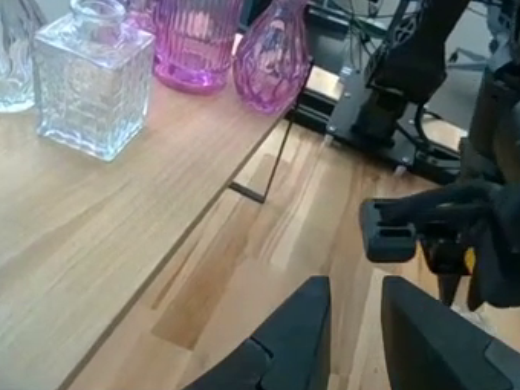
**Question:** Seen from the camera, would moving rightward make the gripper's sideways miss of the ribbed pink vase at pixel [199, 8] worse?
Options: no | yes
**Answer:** yes

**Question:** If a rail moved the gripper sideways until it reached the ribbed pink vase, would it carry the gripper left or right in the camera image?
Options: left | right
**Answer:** left

